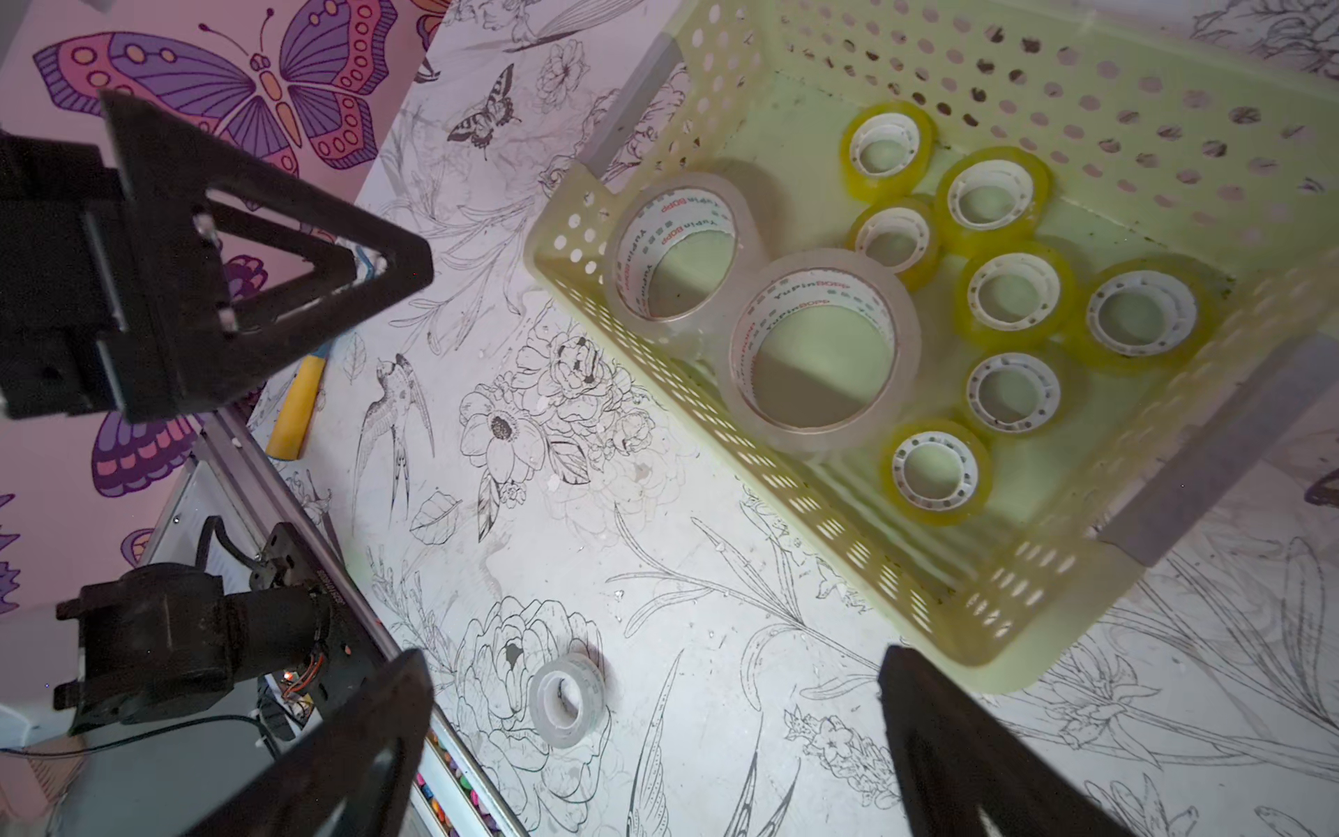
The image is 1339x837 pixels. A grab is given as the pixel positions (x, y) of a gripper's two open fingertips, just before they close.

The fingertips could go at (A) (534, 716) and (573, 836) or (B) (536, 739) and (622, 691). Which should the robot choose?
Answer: B

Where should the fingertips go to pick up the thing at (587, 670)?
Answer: [[552, 642], [591, 755]]

